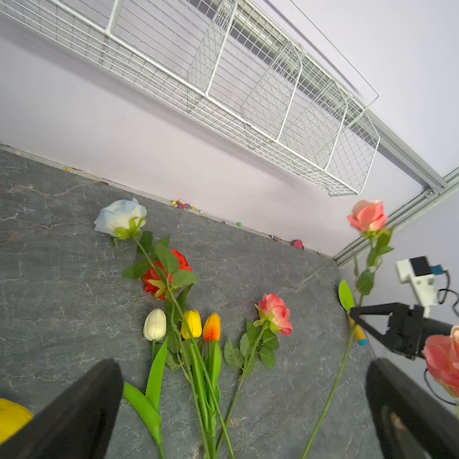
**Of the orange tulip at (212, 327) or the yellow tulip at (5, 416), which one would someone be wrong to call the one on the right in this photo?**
The yellow tulip

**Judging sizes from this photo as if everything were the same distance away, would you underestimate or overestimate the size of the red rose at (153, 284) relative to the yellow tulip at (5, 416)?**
Underestimate

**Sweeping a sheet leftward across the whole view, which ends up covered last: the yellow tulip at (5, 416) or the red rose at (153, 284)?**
The yellow tulip

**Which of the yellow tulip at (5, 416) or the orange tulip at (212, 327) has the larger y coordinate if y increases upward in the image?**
The orange tulip

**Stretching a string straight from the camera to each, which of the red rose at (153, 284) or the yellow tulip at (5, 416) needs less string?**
The yellow tulip

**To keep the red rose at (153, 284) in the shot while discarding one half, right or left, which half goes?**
Right

